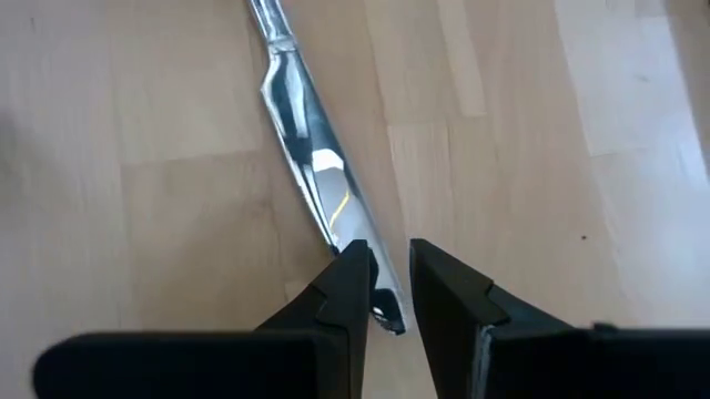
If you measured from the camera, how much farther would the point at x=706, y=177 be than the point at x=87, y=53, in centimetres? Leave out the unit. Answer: 5.4
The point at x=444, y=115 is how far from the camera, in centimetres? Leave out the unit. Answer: 14.7
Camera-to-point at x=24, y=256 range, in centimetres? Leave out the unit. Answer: 10.9
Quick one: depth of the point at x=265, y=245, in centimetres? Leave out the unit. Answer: 12.5
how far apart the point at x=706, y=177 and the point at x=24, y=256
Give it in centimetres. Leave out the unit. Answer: 28.2
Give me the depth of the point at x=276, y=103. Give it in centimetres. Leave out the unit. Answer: 12.9
